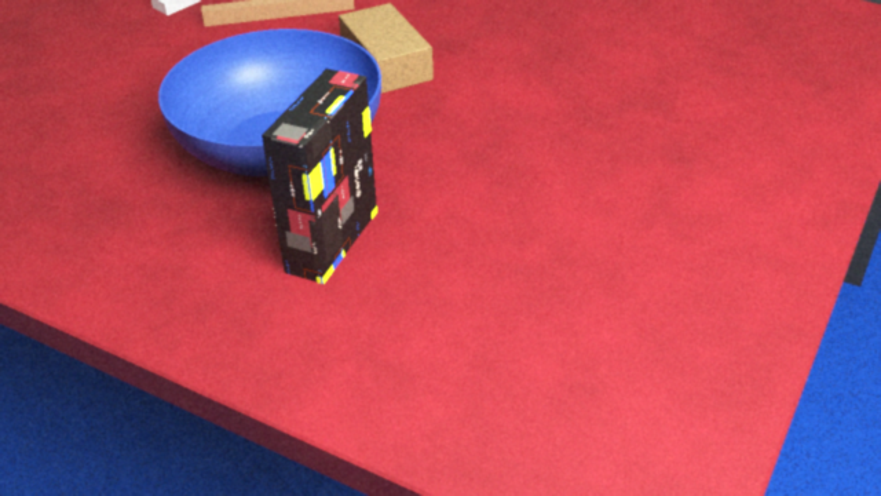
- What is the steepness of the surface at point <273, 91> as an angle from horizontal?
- around 36°
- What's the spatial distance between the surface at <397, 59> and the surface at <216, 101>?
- around 162 mm
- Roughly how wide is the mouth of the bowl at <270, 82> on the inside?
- around 175 mm
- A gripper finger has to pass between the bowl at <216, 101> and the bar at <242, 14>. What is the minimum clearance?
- around 142 mm
